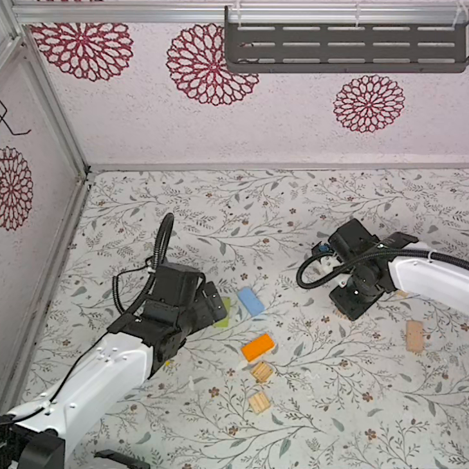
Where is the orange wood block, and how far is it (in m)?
(252, 350), 0.922 m
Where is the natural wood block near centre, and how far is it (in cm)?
(262, 372), 88.4 cm
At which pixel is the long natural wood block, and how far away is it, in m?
(414, 328), 0.948 m
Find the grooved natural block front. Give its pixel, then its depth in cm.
(259, 402), 85.1 cm
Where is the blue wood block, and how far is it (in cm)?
(253, 303), 98.3 cm
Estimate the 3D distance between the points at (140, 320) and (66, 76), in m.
0.68
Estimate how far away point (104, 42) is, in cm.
101.0
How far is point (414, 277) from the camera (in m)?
0.65
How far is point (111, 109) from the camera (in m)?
1.15
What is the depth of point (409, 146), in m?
1.25
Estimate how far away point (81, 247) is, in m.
1.08
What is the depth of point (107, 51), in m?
1.03
